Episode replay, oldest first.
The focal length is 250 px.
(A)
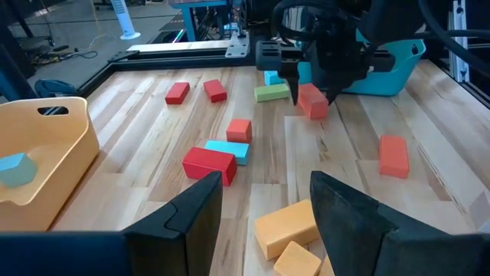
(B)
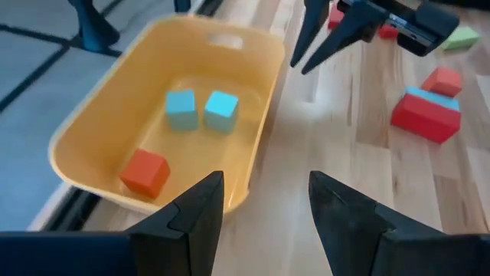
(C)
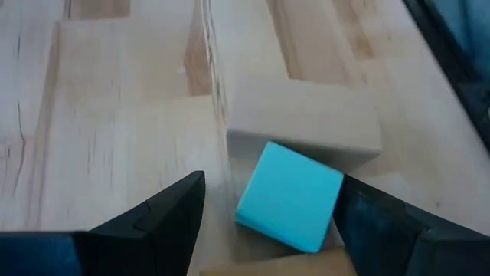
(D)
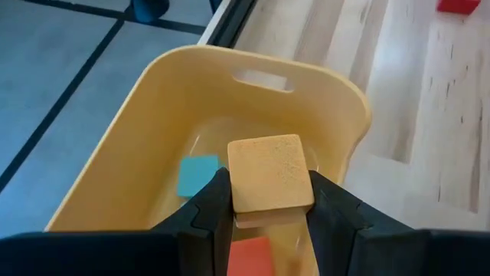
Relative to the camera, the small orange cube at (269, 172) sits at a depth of 3.5 in.
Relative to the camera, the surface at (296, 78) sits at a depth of 6.3 in.
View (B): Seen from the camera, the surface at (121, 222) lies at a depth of 8.8 in.
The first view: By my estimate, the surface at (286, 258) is 8.1 in from the camera.
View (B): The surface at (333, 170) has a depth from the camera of 10.4 in.
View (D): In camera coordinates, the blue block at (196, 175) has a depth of 6.8 in.
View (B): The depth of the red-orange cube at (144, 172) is 8.7 in.
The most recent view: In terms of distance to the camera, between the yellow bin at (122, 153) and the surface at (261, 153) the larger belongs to the yellow bin at (122, 153).
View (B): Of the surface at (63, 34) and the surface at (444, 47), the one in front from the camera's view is the surface at (444, 47).
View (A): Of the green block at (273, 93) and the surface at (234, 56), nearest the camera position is the green block at (273, 93).
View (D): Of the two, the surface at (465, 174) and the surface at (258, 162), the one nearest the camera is the surface at (258, 162).
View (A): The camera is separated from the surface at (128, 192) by 12.3 in.
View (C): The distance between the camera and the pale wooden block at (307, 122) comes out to 3.8 in.
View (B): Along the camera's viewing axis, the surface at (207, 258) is 3.1 in out.
